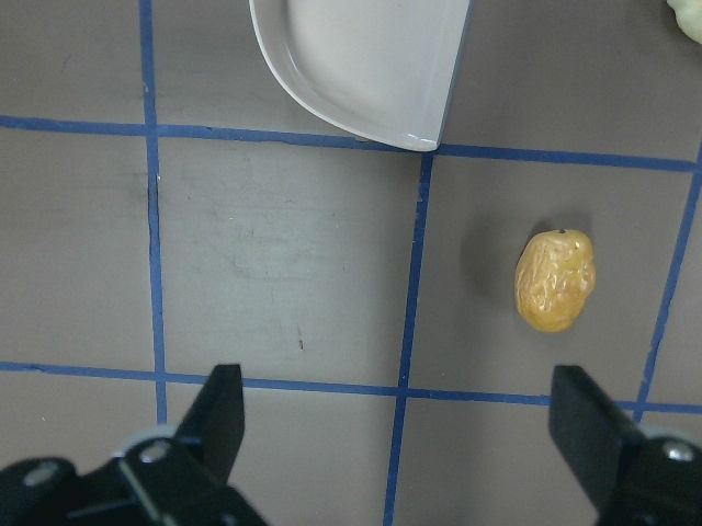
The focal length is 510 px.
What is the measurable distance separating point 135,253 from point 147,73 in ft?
0.50

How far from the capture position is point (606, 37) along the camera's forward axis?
41.6cm

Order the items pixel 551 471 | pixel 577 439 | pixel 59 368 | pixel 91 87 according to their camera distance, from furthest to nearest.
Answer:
pixel 551 471 → pixel 59 368 → pixel 91 87 → pixel 577 439

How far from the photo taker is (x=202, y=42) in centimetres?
41.3

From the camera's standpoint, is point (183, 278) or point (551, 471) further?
point (551, 471)

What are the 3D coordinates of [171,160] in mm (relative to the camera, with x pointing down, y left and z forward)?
(-86, 156, 431)

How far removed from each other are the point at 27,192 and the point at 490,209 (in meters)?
0.40

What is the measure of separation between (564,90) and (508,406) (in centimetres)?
28.9

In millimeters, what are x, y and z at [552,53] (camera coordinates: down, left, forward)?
(-172, -162, 418)

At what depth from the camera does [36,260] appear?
1.460 feet

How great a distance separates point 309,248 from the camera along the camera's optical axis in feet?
1.47

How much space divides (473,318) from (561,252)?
9.9cm

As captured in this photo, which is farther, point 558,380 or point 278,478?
point 278,478

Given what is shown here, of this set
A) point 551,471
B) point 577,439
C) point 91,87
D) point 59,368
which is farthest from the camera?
point 551,471

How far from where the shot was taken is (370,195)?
44.1cm

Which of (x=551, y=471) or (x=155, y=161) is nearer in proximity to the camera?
(x=155, y=161)

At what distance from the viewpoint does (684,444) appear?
10.4 centimetres

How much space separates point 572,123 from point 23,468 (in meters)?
0.44

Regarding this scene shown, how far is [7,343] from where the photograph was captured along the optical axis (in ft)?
1.51

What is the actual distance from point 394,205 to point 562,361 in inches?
8.52

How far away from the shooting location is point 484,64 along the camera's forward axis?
0.42 meters

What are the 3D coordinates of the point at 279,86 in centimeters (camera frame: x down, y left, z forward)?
(-14.6, 6.4, 42.1)

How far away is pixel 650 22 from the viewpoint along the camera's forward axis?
0.41 metres
